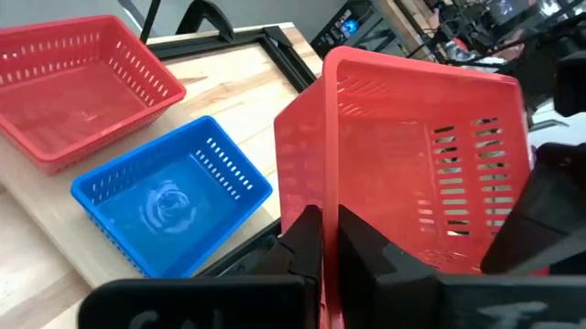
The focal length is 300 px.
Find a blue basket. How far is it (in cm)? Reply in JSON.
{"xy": [168, 199], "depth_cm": 32.3}
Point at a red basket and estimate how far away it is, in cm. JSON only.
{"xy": [88, 87], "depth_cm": 31.6}
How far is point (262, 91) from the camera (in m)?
0.583
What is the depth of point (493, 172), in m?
0.179
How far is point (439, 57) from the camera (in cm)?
168.7
